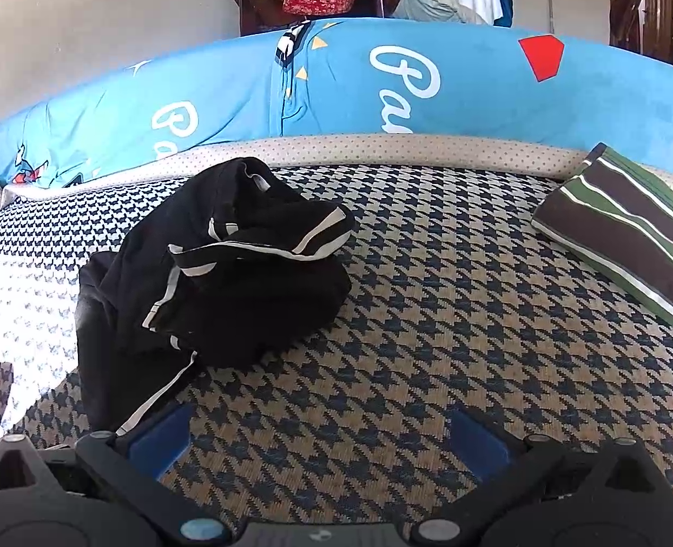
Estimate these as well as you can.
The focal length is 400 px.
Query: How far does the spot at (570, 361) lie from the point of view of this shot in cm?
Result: Roughly 23.4 centimetres.
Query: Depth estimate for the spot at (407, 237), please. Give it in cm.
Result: Looks like 34.7 centimetres.
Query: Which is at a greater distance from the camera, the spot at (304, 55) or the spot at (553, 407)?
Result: That's the spot at (304, 55).
